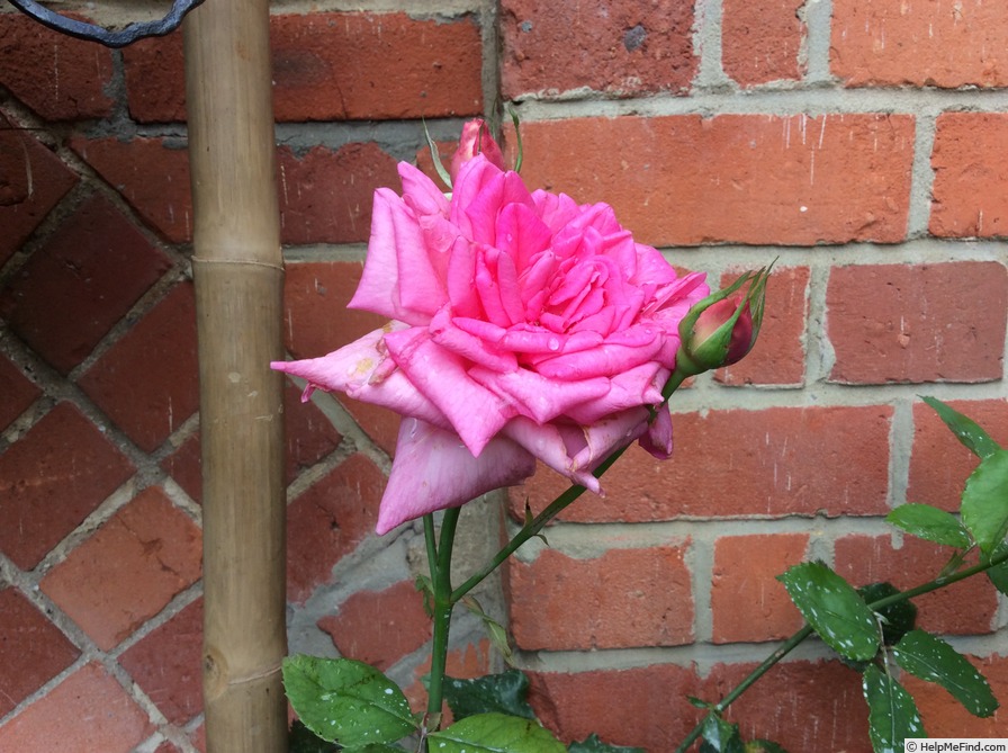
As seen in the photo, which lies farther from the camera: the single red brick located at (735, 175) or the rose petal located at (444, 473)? The single red brick
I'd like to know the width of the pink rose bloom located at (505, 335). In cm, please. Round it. 13 cm
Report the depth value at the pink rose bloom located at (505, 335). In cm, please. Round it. 31 cm
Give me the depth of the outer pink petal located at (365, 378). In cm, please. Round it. 32 cm
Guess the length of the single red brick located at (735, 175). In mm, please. 177 mm
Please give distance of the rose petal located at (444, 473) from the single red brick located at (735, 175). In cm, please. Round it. 26 cm
